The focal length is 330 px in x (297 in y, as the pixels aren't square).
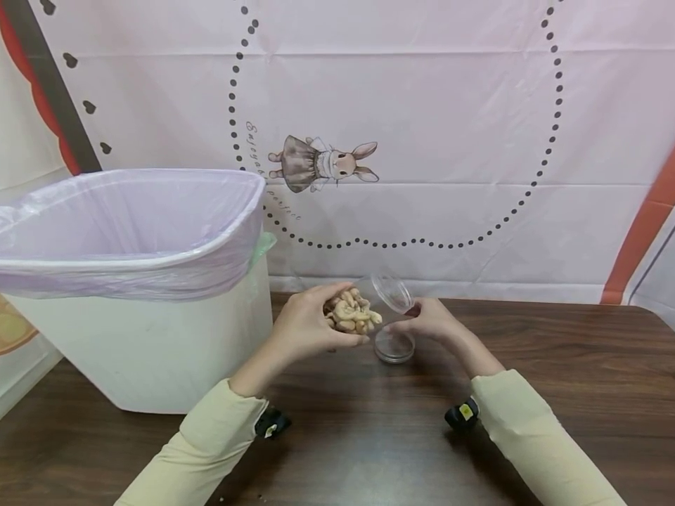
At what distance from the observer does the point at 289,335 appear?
0.336 meters

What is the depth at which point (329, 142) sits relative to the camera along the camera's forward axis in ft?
1.682

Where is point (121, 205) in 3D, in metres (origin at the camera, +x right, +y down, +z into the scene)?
(-0.283, -0.069, 0.452)

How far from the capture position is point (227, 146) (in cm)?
51.3

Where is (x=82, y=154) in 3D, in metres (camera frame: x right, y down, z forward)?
(-0.398, -0.171, 0.541)

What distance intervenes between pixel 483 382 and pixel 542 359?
21.3 centimetres

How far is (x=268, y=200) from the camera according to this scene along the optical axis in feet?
1.833

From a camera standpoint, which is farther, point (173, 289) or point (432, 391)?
point (432, 391)

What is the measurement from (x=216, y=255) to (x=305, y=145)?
29.3 cm

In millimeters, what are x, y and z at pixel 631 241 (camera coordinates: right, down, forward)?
(501, -22, 542)

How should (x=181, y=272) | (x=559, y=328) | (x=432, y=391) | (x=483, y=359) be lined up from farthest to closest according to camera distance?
(x=559, y=328) → (x=432, y=391) → (x=483, y=359) → (x=181, y=272)

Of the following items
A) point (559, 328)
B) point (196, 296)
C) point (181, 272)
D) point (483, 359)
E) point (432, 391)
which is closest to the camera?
point (181, 272)

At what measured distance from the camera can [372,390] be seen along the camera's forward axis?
0.467 metres

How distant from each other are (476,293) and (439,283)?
0.245 feet

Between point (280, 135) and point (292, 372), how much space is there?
39.3cm

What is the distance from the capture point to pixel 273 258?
0.627 meters

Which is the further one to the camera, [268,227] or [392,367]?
[268,227]

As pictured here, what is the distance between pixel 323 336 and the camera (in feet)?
1.130

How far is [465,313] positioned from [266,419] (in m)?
0.411

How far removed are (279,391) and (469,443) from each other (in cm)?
24.9

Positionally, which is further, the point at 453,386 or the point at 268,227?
the point at 268,227

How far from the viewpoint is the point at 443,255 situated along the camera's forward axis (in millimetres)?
591

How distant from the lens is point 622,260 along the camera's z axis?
0.559 meters
